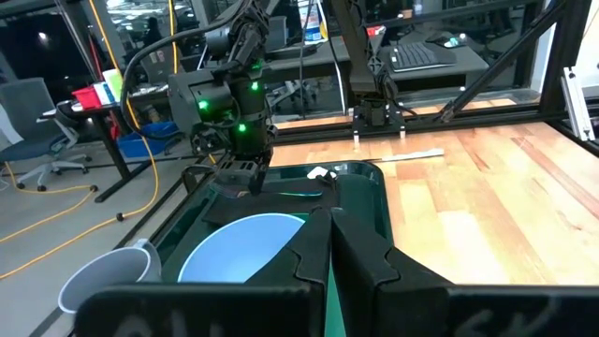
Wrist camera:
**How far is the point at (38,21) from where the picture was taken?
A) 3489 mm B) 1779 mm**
A

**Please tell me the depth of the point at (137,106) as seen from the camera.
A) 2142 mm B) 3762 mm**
A

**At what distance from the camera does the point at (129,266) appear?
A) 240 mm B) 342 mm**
B

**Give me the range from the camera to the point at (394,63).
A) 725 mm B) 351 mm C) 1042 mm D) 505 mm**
C

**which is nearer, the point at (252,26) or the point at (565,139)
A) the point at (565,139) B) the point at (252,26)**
B

